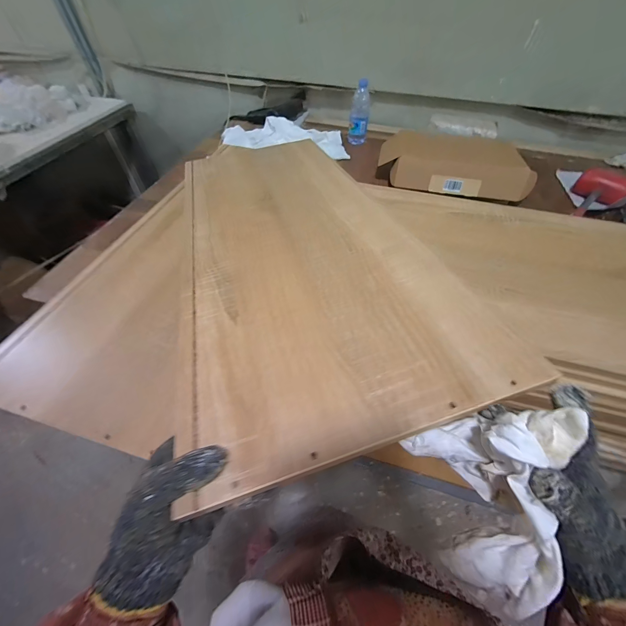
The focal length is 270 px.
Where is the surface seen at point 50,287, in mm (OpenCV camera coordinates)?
(-627, -60, 642)

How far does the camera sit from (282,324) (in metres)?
0.319

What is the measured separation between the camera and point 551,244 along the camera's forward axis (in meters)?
0.473

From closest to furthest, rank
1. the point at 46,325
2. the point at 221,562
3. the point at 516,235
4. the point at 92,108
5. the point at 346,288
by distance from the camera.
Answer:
the point at 346,288 → the point at 46,325 → the point at 516,235 → the point at 221,562 → the point at 92,108

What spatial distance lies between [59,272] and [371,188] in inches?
30.62

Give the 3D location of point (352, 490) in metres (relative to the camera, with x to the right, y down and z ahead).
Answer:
(0.166, 0.741, 1.122)

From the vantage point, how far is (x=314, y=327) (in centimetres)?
31.0

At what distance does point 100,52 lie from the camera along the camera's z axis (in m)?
1.340

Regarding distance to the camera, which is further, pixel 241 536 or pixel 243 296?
pixel 241 536

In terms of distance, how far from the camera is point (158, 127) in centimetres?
158.6

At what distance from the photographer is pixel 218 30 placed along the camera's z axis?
3.893ft

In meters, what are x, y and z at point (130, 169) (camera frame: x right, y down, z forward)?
(-1.270, -0.997, 1.872)

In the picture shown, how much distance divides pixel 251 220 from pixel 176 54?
1447mm

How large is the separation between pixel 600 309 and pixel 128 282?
2.492 ft

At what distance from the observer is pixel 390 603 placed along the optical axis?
0.691ft

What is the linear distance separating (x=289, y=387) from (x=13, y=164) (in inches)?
63.27

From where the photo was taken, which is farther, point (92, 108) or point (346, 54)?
point (92, 108)

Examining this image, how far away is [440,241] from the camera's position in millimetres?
460

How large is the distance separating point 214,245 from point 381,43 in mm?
1265

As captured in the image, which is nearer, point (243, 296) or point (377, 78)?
point (243, 296)

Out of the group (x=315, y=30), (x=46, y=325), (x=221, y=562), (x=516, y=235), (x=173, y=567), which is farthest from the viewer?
(x=315, y=30)

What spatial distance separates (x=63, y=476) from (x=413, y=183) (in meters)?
1.820

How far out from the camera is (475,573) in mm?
247
